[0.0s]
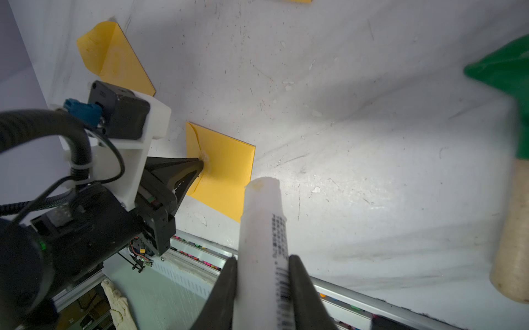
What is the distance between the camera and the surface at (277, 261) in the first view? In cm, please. 8.0 cm
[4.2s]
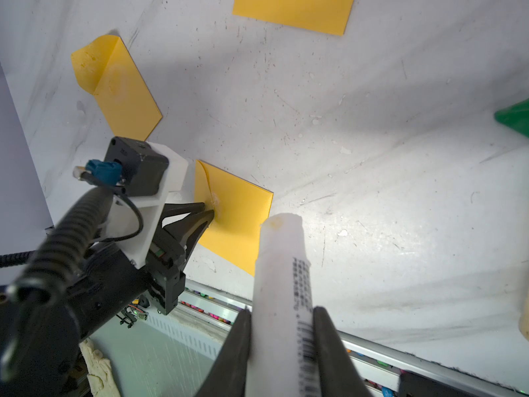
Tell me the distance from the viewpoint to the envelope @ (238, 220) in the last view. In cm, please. 27.5 cm
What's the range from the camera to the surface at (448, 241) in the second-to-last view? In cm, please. 15.3 cm
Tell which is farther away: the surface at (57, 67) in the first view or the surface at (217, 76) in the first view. the surface at (57, 67) in the first view
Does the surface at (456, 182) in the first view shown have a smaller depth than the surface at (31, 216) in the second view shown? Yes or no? yes
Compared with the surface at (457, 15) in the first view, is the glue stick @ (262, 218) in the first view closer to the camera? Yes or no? yes
